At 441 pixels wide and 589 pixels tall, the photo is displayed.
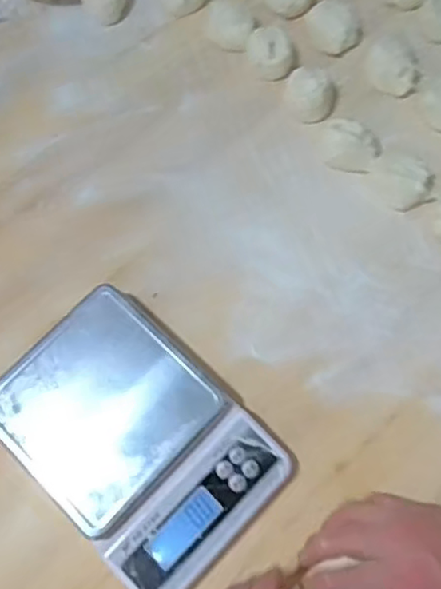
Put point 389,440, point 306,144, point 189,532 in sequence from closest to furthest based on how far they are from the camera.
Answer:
point 189,532 → point 389,440 → point 306,144

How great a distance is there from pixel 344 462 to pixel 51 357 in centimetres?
25.6

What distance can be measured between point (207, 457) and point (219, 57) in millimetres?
393

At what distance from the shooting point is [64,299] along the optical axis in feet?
1.859

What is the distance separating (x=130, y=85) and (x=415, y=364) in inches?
15.19

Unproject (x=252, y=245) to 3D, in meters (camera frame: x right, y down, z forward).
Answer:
(0.029, -0.045, 0.582)

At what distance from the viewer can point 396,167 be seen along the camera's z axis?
1.901ft

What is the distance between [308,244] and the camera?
578 mm

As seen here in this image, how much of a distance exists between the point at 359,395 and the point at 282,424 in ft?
0.238

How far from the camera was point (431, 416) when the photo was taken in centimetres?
53.7

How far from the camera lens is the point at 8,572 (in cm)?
50.9

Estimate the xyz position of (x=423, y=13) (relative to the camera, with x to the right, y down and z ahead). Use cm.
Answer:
(20.8, -28.7, 63.7)

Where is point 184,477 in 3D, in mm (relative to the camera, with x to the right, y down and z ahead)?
(-28, 141, 494)

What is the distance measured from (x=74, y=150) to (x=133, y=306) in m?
0.176

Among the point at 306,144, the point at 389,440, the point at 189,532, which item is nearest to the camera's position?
the point at 189,532

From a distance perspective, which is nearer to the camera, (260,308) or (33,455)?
(33,455)

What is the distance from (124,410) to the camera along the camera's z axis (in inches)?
19.89

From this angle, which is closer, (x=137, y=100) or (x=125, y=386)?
(x=125, y=386)

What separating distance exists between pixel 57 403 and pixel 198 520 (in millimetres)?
143

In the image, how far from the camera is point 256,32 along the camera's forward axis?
621 millimetres

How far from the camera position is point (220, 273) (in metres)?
0.575

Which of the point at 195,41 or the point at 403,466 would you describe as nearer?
the point at 403,466

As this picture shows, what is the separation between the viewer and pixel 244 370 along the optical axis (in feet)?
1.800
